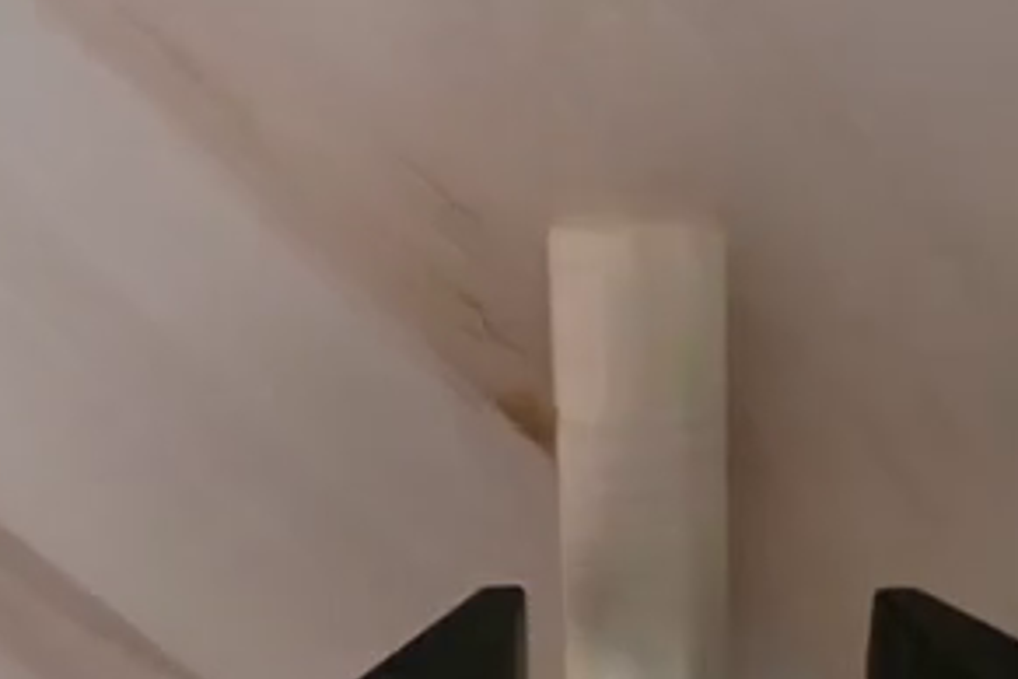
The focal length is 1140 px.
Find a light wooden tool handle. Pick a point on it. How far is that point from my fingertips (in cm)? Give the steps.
Where the fingertips would meet: at (709, 649), depth: about 11.0 cm
Light wooden tool handle: at (638, 278), depth: about 10.9 cm
Forward = object depth - fingertip depth = 10.9 - 11.0 = -0.1 cm
Right of the fingertips: about -0.7 cm
Down from the fingertips: about -3.6 cm
Straight-line distance = sqrt(forward^2 + right^2 + down^2) = sqrt((-0.1)^2 + (-0.7)^2 + (-3.6)^2) = 3.7 cm
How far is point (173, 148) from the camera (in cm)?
11.9
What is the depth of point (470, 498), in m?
0.129
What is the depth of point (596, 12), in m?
0.119
